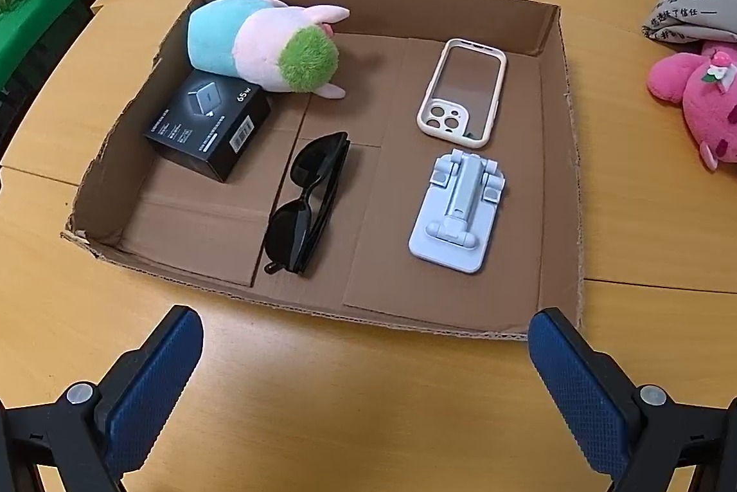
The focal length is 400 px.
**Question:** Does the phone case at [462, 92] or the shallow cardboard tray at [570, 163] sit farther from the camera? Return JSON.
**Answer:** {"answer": "phone case"}

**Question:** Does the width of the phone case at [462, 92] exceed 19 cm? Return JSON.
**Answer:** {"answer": false}

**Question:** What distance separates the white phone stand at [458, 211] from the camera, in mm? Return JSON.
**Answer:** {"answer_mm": 334}

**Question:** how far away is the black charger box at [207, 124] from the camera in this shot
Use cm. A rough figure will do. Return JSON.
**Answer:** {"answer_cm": 37}

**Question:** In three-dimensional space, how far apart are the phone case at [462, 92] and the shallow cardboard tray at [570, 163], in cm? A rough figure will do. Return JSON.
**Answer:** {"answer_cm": 16}

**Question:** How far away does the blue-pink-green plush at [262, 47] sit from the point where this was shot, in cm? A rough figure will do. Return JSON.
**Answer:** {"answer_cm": 36}

